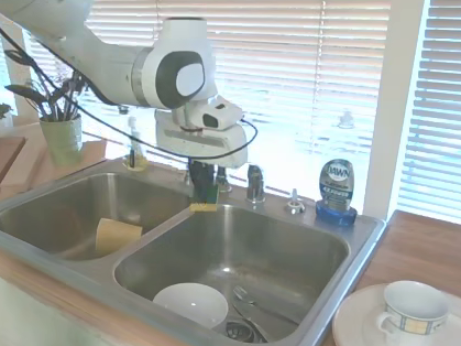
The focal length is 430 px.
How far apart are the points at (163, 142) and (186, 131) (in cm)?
8.9
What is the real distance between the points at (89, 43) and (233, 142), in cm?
27.6
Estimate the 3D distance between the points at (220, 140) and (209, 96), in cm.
7.8
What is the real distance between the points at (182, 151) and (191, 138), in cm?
4.1
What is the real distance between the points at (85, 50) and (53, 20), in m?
0.171
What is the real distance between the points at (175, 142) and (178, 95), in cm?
18.7
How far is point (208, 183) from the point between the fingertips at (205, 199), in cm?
4.7
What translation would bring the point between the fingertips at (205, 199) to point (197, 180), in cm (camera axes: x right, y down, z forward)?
-1.5, -3.9, -2.8
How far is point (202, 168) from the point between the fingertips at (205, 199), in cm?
8.2
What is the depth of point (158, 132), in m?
0.848
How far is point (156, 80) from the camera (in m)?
0.631
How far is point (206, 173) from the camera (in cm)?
82.6
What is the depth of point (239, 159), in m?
0.756
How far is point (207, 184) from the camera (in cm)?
84.4
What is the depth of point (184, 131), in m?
0.784
